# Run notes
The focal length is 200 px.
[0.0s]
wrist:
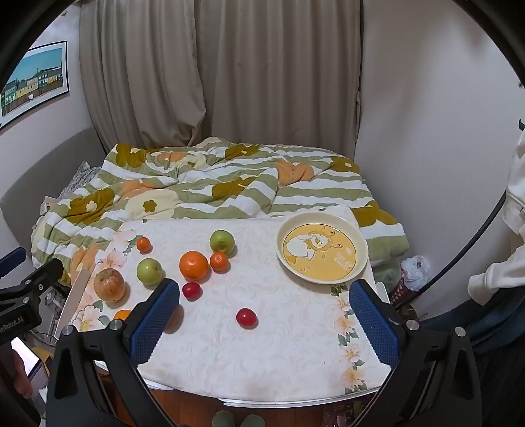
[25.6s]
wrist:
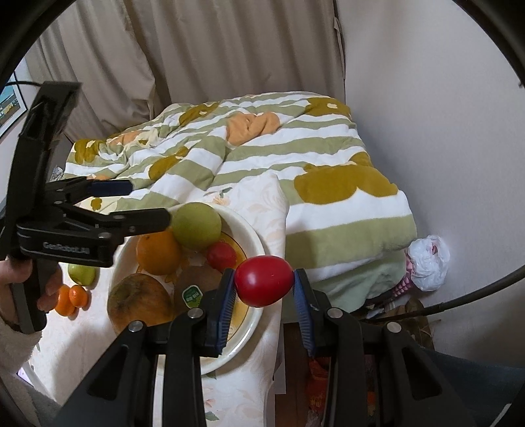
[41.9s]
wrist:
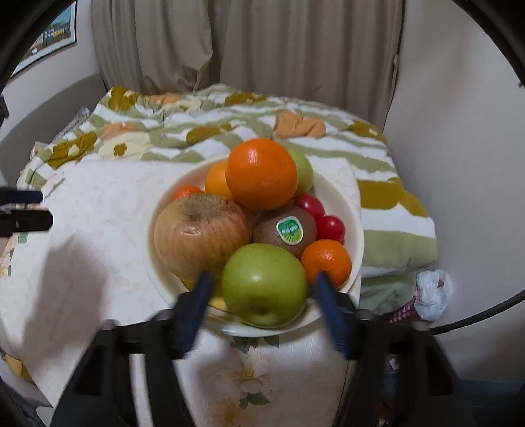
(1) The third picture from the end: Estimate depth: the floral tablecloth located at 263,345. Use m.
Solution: 0.278 m
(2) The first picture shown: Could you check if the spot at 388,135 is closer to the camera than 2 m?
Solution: Yes
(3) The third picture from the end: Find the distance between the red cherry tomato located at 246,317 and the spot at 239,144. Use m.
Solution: 1.248 m
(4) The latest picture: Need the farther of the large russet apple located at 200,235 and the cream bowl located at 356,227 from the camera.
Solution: The cream bowl
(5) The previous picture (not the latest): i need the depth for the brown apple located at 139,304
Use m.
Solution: 0.140 m
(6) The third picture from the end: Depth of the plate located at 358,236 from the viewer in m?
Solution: 0.413 m
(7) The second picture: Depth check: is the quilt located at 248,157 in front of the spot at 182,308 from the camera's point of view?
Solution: No
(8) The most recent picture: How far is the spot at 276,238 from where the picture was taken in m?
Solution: 0.144 m
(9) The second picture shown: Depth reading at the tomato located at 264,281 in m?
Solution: 0.105 m
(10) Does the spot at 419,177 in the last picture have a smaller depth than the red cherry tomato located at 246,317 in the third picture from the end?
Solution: No
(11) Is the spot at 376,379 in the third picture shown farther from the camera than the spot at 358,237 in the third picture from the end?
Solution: No
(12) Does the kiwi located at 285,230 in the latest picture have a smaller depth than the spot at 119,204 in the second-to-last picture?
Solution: Yes
